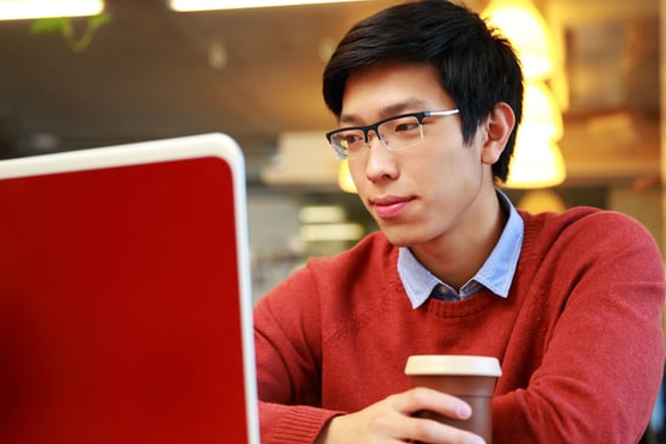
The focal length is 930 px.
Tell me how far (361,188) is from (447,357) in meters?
0.47

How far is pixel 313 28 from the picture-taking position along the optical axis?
5.32 m

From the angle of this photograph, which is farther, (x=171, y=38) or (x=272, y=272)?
(x=272, y=272)

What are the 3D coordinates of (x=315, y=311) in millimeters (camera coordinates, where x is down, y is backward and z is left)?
(147, -1517, 29)

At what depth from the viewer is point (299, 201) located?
951 cm

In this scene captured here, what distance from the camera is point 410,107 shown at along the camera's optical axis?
134cm

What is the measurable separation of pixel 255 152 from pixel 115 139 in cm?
127

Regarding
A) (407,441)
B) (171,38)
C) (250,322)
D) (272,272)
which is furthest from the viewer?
(272,272)

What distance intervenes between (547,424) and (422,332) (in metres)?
0.37

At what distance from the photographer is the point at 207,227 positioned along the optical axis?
78 centimetres

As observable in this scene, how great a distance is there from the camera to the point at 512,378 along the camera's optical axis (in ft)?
4.33

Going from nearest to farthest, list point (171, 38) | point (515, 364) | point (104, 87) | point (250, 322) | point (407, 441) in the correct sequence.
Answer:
point (250, 322), point (407, 441), point (515, 364), point (171, 38), point (104, 87)

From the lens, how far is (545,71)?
128 inches

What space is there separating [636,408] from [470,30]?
2.07 feet

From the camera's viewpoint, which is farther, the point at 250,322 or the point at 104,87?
the point at 104,87

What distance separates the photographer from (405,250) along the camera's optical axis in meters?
1.47

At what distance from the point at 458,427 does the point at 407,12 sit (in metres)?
0.68

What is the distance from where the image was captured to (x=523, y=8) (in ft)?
10.1

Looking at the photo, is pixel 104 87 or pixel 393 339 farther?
pixel 104 87

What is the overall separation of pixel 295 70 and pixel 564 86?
198 centimetres

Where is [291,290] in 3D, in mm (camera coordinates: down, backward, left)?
(114, -1546, 70)

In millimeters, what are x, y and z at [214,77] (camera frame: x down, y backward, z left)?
(-996, -6383, 815)

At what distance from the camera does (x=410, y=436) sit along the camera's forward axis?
94 centimetres
